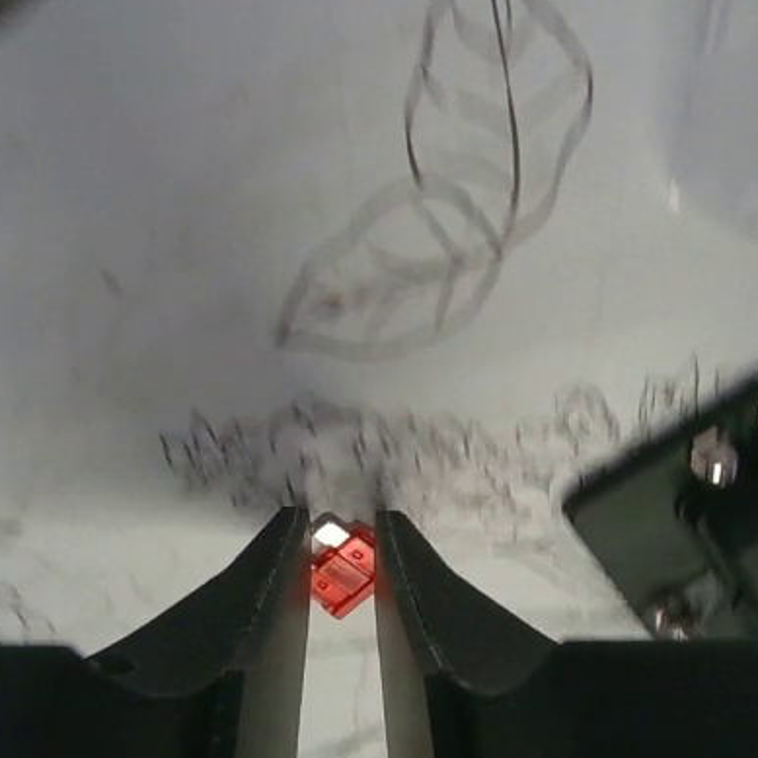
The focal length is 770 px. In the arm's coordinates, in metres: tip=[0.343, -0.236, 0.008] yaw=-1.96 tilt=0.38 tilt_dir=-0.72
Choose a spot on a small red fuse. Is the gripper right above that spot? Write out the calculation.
Small red fuse: at (341, 569)
Spot straight below the gripper: (312, 516)
Offset right in the picture ≈ 0.007 m
Offset up in the picture ≈ -0.013 m
Picture right, in the arm's axes = (cos(yaw), sin(yaw)) = (cos(-1.96), sin(-1.96)) = (-0.379, -0.925)
Picture up, in the arm's axes = (-sin(yaw), cos(yaw)) = (0.925, -0.379)
Move = offset right * picture right + offset up * picture up = 0.007 * (-0.379, -0.925) + (-0.013) * (0.925, -0.379) = (-0.015, -0.002) m
Goal = tip + move = (0.343, -0.236) + (-0.015, -0.002) = (0.328, -0.238) m
Distance to move = sqrt((-0.015)^2 + (-0.002)^2) = 0.015 m
Lined up (within 0.02 m)? 0.015 < 0.02, so yes
